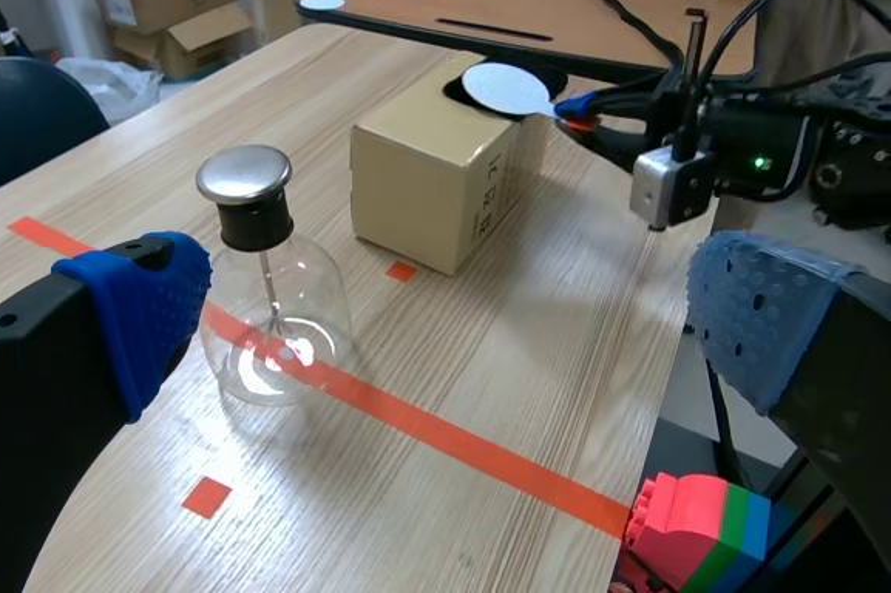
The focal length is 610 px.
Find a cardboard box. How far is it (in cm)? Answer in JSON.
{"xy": [443, 167], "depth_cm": 42.5}
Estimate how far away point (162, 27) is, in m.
2.12
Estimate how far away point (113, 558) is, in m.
0.31
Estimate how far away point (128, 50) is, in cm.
219.6
